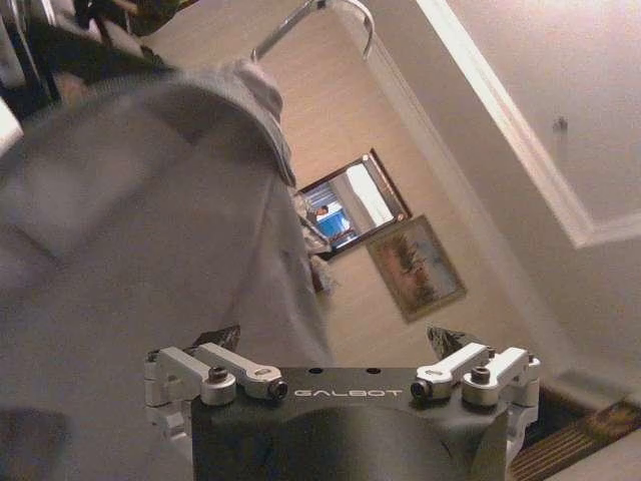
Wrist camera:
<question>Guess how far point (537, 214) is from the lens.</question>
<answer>2891 mm</answer>
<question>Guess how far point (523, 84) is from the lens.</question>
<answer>2499 mm</answer>
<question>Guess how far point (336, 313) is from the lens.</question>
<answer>3652 mm</answer>
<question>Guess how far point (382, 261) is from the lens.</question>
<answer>3674 mm</answer>
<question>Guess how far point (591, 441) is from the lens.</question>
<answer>2300 mm</answer>
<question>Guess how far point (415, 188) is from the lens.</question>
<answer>3757 mm</answer>
